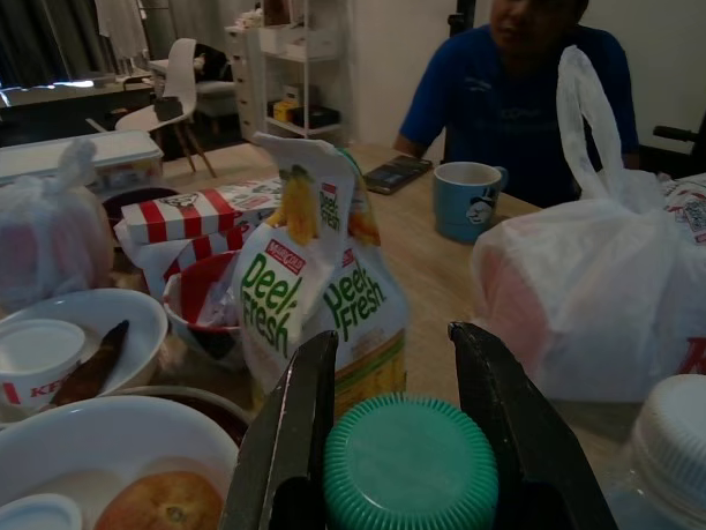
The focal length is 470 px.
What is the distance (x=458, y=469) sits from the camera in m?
0.068

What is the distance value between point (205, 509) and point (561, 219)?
291 mm

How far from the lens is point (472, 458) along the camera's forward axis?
0.229 feet

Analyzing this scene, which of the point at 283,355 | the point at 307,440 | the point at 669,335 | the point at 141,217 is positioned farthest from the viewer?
the point at 141,217

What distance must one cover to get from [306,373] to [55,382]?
0.291m

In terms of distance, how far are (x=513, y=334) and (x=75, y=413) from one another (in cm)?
28.3

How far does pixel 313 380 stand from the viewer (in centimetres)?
8.2

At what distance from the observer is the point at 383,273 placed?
8.36 inches

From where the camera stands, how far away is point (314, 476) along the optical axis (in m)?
0.066

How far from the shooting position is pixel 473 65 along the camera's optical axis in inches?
33.98

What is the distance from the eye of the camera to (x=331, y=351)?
94mm

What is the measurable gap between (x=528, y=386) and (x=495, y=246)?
0.293 metres

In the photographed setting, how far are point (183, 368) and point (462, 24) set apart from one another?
1027mm

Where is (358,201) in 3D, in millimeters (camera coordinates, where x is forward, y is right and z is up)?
(186, 2, 25)

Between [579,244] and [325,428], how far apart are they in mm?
290

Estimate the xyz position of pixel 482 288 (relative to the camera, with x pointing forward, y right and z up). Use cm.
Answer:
(38.3, 10.7, -1.9)

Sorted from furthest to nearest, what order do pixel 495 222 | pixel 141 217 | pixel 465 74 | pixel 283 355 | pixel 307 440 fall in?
pixel 465 74, pixel 495 222, pixel 141 217, pixel 283 355, pixel 307 440

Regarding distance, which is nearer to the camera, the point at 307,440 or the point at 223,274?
the point at 307,440

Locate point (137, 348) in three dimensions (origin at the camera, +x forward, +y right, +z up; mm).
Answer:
(354, -164, -63)

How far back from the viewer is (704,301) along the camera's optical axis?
27.8 centimetres

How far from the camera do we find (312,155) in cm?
18.9

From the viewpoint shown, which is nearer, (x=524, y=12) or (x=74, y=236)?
(x=74, y=236)

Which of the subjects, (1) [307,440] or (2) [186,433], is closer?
(1) [307,440]
